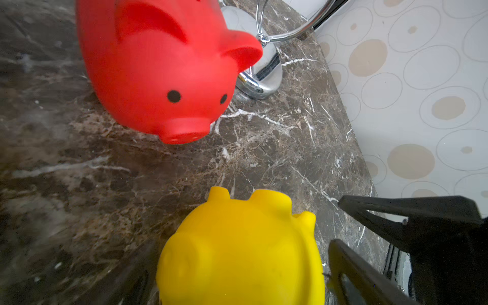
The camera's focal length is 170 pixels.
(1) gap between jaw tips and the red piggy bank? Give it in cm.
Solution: 10.4 cm
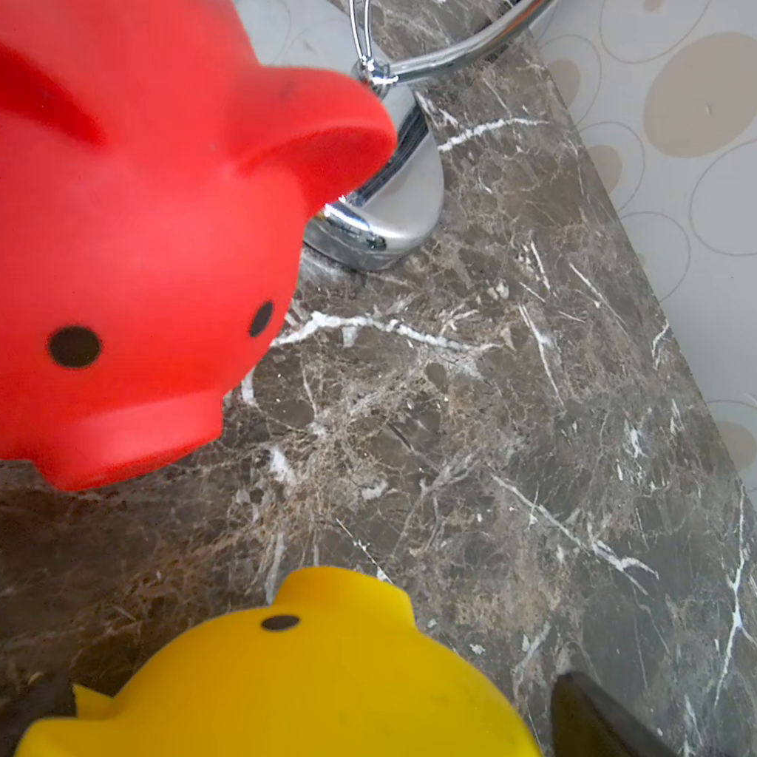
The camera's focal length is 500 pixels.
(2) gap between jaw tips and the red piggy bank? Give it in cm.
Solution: 9.3 cm
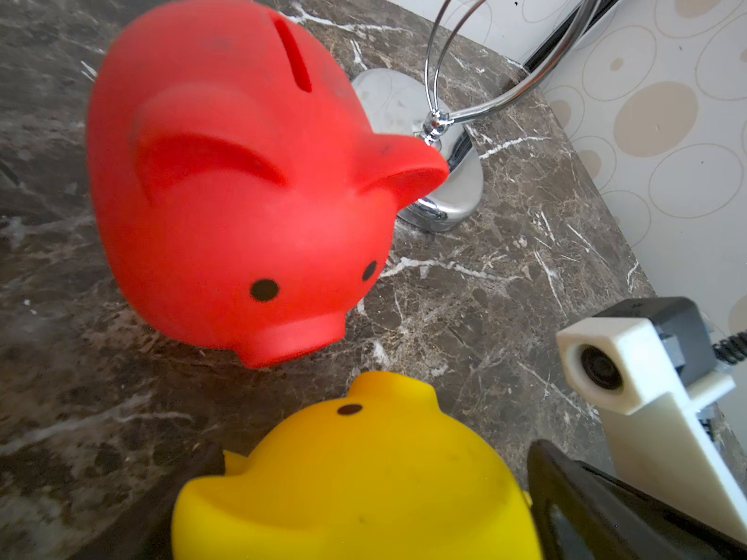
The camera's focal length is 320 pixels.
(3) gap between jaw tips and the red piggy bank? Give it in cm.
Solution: 7.9 cm
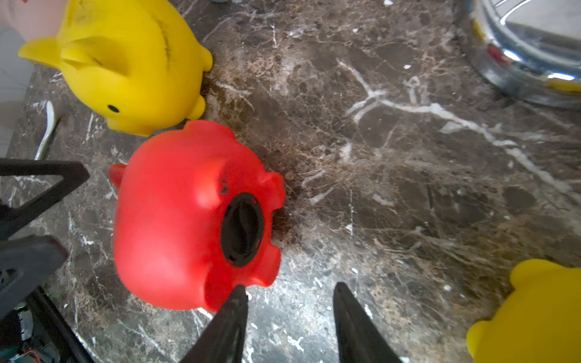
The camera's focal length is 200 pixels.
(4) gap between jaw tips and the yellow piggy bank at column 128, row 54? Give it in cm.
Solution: 18.9 cm
